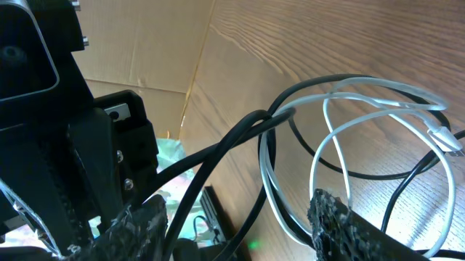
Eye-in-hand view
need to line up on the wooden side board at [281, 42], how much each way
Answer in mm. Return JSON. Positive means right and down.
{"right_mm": 99, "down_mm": -35}
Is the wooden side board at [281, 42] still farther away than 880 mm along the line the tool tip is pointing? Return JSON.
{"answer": false}
